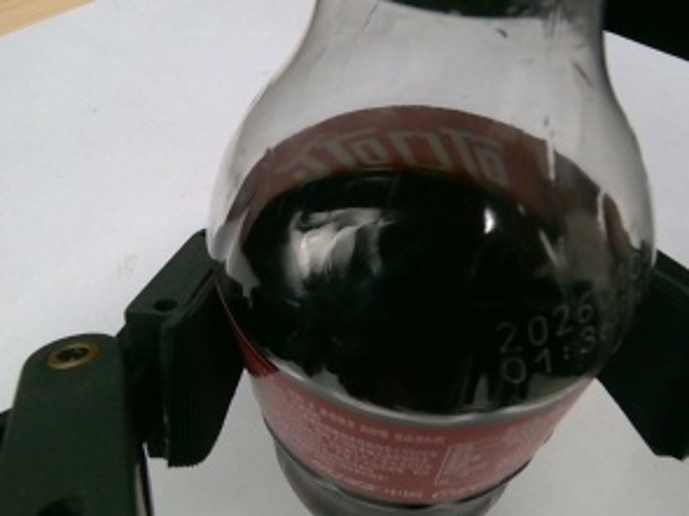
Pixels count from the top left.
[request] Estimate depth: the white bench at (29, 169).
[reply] 26.2 centimetres
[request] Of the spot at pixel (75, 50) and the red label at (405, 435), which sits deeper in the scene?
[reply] the spot at pixel (75, 50)
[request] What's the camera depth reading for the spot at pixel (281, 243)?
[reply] 7.1 centimetres
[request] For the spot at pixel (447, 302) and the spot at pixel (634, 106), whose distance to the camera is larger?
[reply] the spot at pixel (634, 106)
